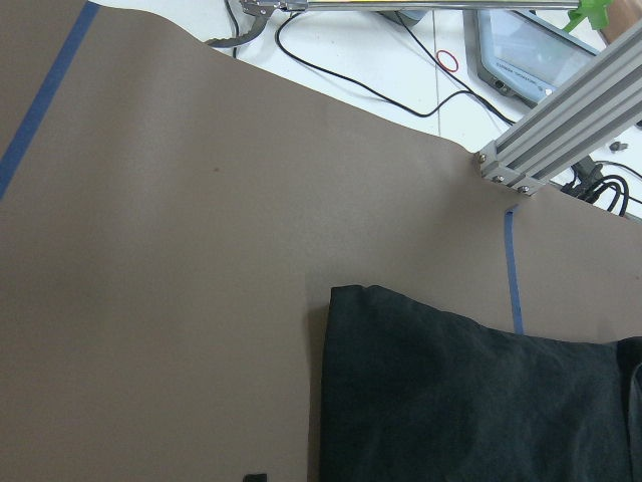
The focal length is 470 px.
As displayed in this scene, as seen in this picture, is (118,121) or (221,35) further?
(221,35)

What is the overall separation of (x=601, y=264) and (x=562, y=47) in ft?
1.752

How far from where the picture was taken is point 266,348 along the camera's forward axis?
0.990 ft

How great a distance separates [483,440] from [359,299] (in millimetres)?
135

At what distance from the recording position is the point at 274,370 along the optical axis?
29.8 cm

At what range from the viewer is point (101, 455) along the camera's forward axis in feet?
0.793

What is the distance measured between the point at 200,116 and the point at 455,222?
239mm

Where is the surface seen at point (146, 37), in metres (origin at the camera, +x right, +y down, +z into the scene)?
(-0.137, -0.162, 0.367)

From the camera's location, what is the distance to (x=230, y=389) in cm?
28.2

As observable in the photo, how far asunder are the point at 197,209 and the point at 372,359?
6.31 inches

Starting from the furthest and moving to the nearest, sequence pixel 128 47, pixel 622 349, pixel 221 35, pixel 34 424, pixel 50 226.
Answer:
1. pixel 221 35
2. pixel 622 349
3. pixel 128 47
4. pixel 50 226
5. pixel 34 424

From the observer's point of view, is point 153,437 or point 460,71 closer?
point 153,437

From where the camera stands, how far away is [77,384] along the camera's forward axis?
0.250 metres

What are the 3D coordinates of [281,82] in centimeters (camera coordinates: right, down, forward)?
(-3.5, -14.0, 40.8)

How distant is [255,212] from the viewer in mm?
342

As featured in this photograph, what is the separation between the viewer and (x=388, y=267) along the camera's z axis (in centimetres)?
37.2

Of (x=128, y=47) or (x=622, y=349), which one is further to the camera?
(x=622, y=349)

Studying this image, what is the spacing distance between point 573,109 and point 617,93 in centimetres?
3.2

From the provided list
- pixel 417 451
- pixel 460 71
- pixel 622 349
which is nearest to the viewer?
pixel 417 451

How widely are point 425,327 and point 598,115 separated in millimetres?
224

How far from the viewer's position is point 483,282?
1.340ft

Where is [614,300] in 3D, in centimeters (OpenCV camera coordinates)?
(29.9, 5.8, 47.6)

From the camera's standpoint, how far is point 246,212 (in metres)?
0.339
